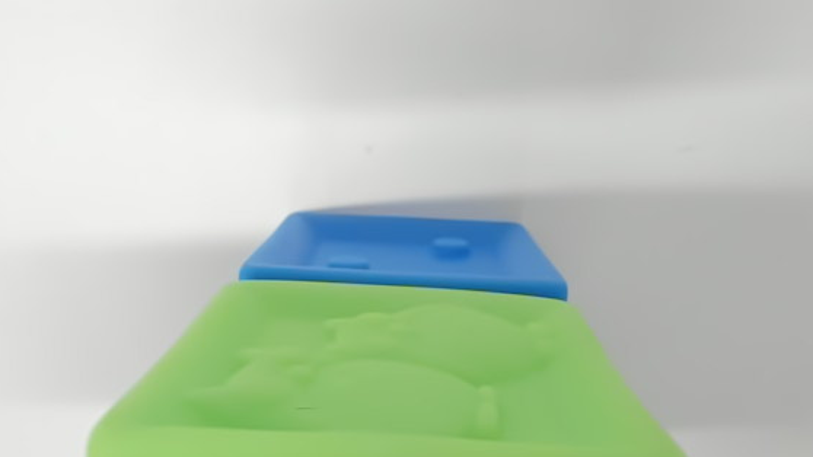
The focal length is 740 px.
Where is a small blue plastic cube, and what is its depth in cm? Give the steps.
Location: (394, 251)
Edge pixels: (264, 243), (549, 261)
Size in the image = sqrt((549 - 264)^2 + (261 - 243)^2) = 286 px
Actual size ≈ 5.4 cm
Distance = focal length * actual size / size in the image = 740 * 5.4 / 286 = 14.0 cm
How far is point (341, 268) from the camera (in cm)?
13.2
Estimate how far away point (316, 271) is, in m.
0.128
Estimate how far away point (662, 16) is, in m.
0.155
